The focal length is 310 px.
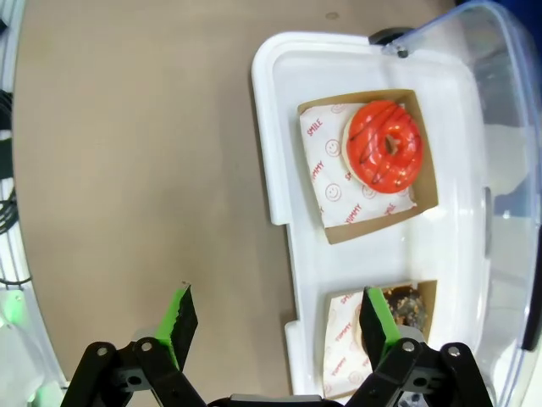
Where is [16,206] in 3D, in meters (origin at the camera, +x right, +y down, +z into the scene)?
(-0.255, -0.004, 0.230)

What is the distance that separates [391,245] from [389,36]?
224 millimetres

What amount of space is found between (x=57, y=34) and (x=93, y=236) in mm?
217

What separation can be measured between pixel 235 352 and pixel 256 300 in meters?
0.063

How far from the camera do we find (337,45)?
270 mm

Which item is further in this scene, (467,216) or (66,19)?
(467,216)

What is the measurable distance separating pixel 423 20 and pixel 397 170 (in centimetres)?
24.0

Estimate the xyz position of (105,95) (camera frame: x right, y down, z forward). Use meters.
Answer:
(-0.157, -0.108, 0.246)

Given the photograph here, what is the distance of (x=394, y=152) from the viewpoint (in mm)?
282

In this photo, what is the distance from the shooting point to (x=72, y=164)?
0.800 feet

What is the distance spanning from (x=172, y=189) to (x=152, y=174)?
0.076ft

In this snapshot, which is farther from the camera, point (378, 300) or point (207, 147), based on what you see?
point (207, 147)

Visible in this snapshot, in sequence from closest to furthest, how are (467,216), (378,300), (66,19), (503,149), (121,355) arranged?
1. (121,355)
2. (378,300)
3. (66,19)
4. (503,149)
5. (467,216)

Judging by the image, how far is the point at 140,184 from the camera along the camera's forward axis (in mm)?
262

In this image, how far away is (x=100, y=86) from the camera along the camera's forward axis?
24.4 cm

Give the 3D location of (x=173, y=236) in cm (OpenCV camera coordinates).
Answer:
(-9.1, 2.5, 27.3)

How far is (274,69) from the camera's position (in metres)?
0.265

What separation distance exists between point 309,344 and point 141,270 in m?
0.185

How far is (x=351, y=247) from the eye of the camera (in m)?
0.312

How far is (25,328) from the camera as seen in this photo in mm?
237

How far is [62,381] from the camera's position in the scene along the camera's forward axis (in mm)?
251

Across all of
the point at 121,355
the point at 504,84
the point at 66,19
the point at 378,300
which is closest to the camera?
the point at 121,355

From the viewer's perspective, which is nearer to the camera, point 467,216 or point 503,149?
point 503,149
